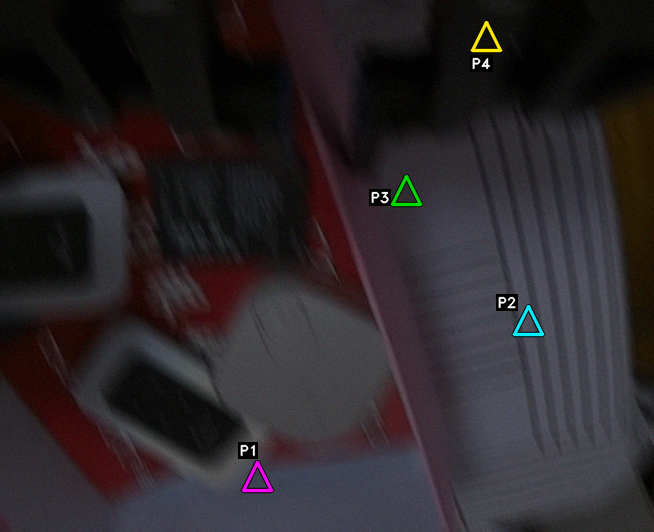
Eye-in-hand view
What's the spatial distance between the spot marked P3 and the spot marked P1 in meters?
0.176m
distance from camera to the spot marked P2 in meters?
0.284m
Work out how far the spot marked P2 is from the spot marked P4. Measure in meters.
0.235m
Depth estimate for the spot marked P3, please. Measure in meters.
0.252m
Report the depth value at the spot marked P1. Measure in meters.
0.316m
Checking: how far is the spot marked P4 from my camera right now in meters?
0.070m
